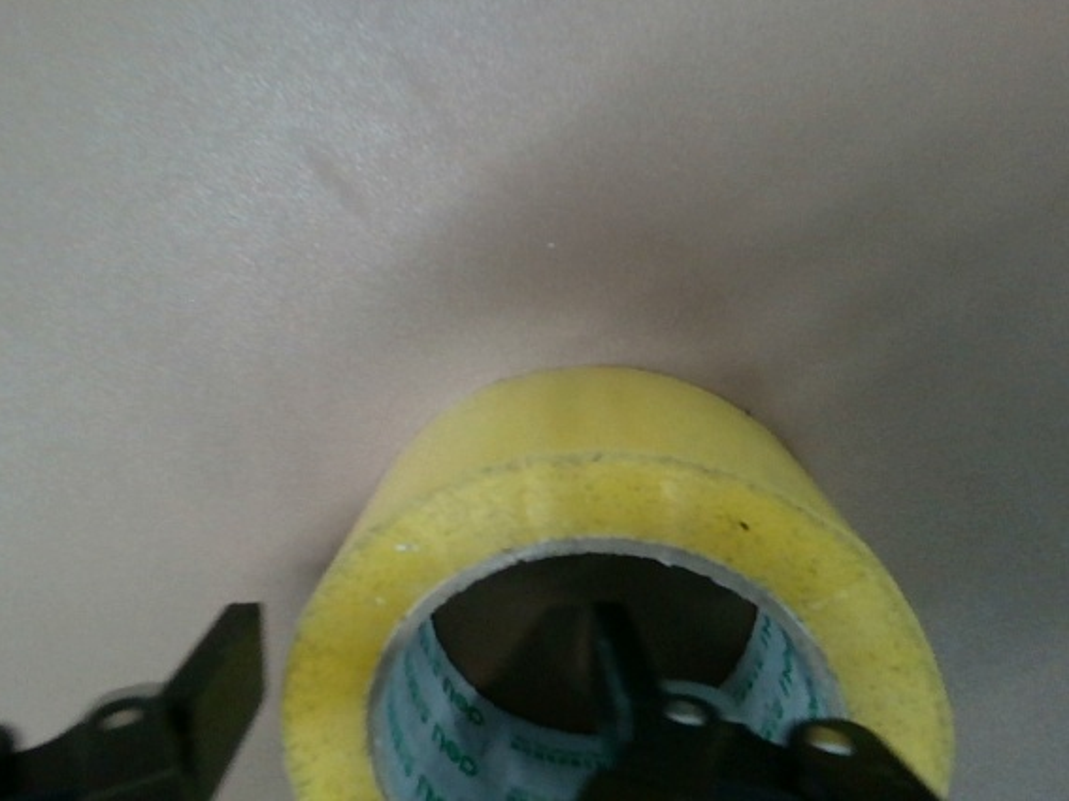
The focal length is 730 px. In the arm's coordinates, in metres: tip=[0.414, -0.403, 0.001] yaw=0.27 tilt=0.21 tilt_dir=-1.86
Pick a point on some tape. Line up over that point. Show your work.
Tape: at (589, 472)
Going straight down, the gripper lands at: (425, 632)
Gap right in the image ≈ 0.034 m
Gap up in the image ≈ 0.058 m
Image right, in the arm's axes = (cos(yaw), sin(yaw)) = (cos(0.27), sin(0.27)) = (0.964, 0.267)
Image up, in the arm's axes = (-sin(yaw), cos(yaw)) = (-0.267, 0.964)
Move = gap right × image right + gap up × image up = 0.034 × (0.964, 0.267) + 0.058 × (-0.267, 0.964) = (0.017, 0.065) m
Goal = tip + move = (0.414, -0.403) + (0.017, 0.065) = (0.431, -0.338) m
Length of the move = √(0.017² + 0.065²) = 0.067 m
Lined up already (within 0.02 m)? 0.067 ≥ 0.02, so no
